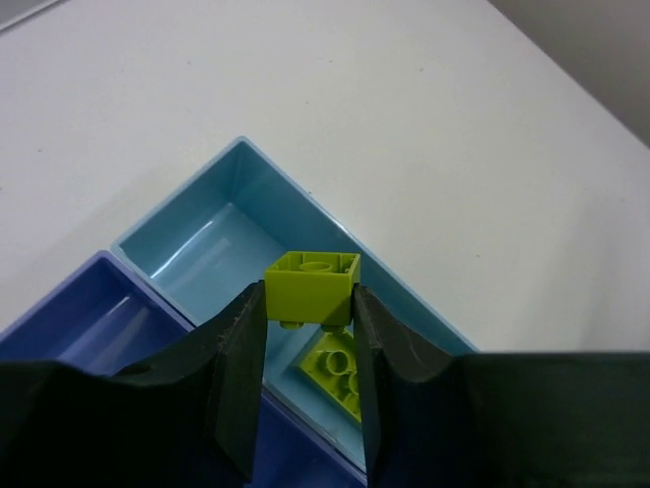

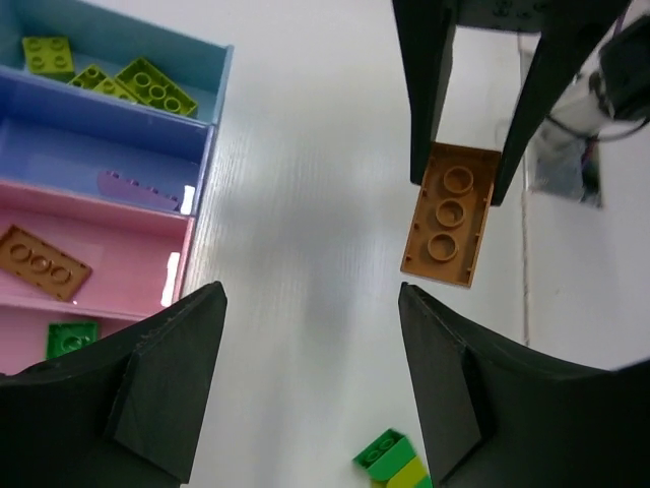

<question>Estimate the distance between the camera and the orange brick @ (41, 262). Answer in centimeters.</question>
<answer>30.3 centimeters</answer>
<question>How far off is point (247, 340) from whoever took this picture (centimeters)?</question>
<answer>35.1 centimeters</answer>
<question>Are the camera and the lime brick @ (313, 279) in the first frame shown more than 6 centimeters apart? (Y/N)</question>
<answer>Y</answer>
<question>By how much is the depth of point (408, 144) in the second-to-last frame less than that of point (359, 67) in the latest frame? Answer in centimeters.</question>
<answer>15.4 centimeters</answer>
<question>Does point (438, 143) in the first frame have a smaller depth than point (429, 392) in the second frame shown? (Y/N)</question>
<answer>N</answer>
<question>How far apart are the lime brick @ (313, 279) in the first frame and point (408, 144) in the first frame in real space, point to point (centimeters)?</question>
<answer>18.7 centimeters</answer>
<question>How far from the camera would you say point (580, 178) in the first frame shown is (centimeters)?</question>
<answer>33.9 centimeters</answer>
